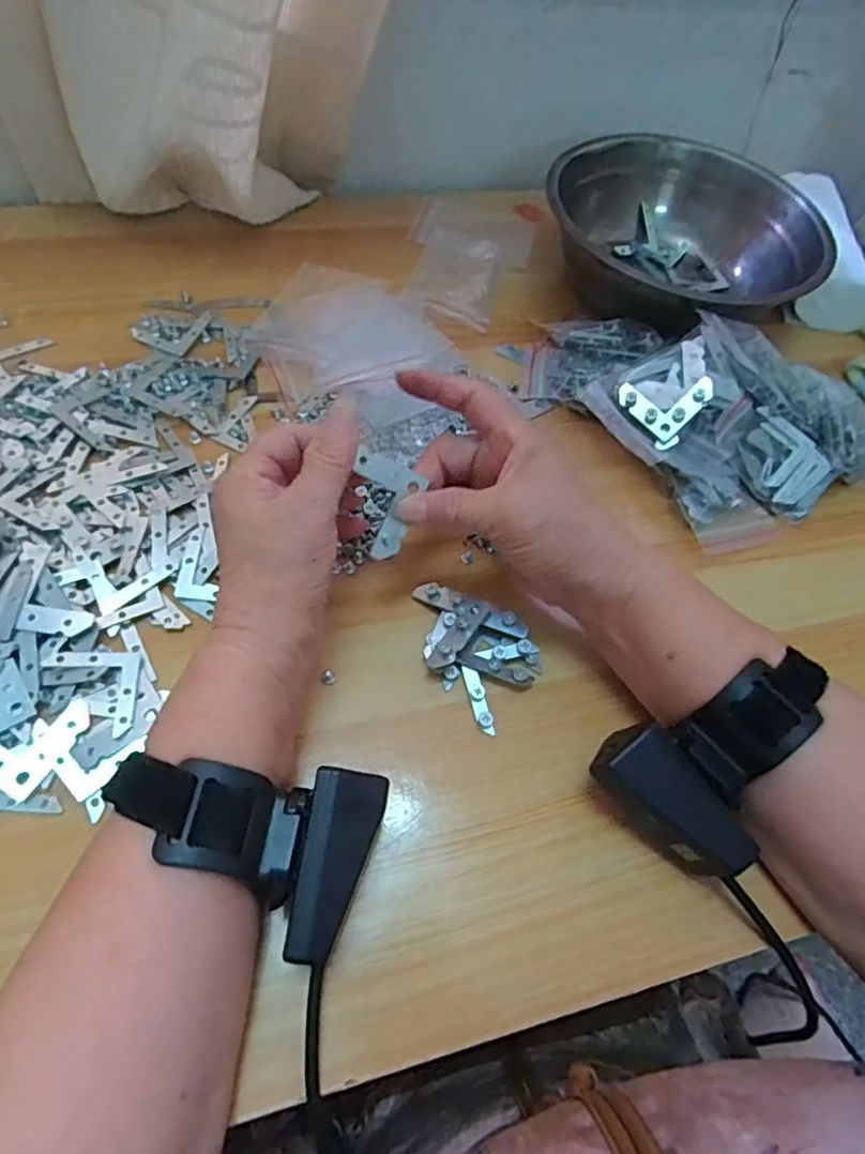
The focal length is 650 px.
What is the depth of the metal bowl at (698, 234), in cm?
51.0
